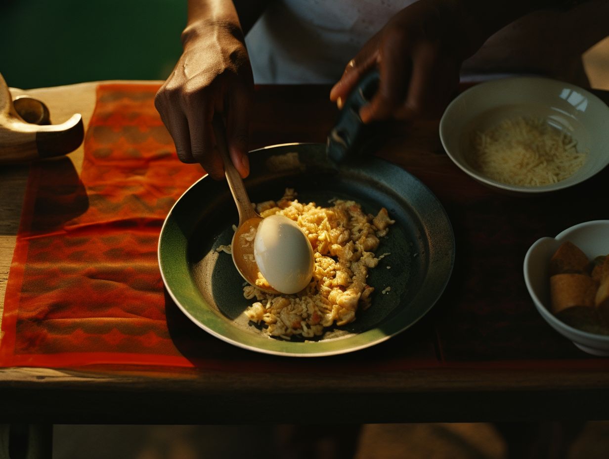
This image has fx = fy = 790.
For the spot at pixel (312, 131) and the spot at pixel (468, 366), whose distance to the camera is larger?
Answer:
The spot at pixel (312, 131)
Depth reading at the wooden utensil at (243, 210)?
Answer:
0.657 m
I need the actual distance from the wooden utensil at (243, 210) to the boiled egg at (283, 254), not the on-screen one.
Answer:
0.070 m
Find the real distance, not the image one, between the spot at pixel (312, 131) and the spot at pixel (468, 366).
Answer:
0.285 m
